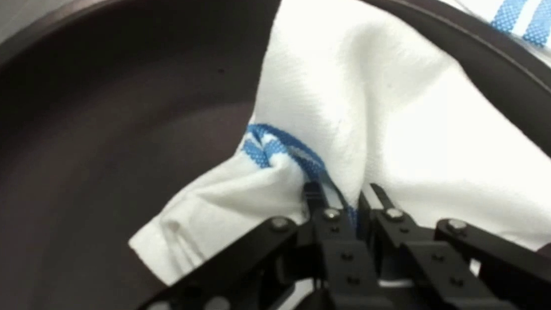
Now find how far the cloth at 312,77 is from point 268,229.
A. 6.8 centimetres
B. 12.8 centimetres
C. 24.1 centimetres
A
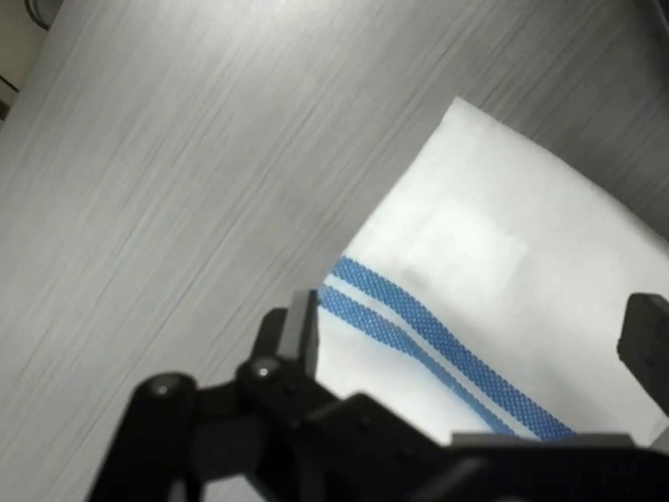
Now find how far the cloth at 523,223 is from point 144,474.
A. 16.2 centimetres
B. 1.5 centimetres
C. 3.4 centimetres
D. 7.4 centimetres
A
